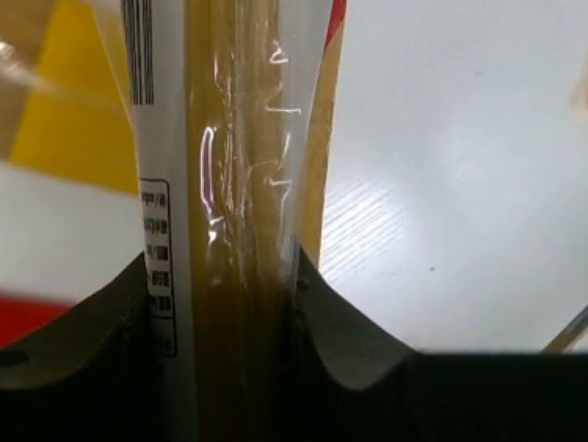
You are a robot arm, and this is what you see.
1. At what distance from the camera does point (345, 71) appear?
36 cm.
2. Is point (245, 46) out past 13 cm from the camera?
No.
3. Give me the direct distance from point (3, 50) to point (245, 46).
19 cm.
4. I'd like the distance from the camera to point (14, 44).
25 cm.
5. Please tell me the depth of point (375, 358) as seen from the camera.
8 cm.
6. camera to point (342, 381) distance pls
4 cm.
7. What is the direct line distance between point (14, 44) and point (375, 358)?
24 cm.
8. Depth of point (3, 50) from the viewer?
25 cm.
